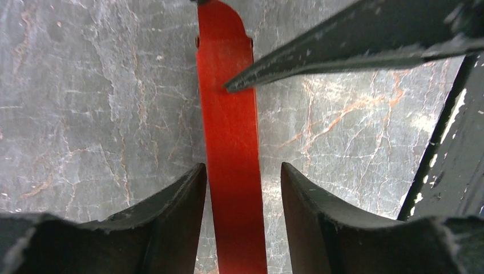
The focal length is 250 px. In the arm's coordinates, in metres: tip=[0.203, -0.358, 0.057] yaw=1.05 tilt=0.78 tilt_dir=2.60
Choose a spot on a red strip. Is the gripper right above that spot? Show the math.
Red strip: at (224, 54)
Where the gripper would land: (242, 168)
Offset right in the picture ≈ -0.008 m
Offset up in the picture ≈ 0.058 m
Picture right, in the arm's axes = (cos(yaw), sin(yaw)) = (cos(1.05), sin(1.05)) = (0.498, 0.867)
Picture up, in the arm's axes = (-sin(yaw), cos(yaw)) = (-0.867, 0.498)
Move = offset right × picture right + offset up × picture up = -0.008 × (0.498, 0.867) + 0.058 × (-0.867, 0.498) = (-0.054, 0.022) m
Target = tip + move = (0.203, -0.358) + (-0.054, 0.022) = (0.149, -0.336) m
Distance to move = √((-0.054)² + 0.022²) = 0.058 m
Lined up (within 0.02 m)? 0.058 ≥ 0.02, so no
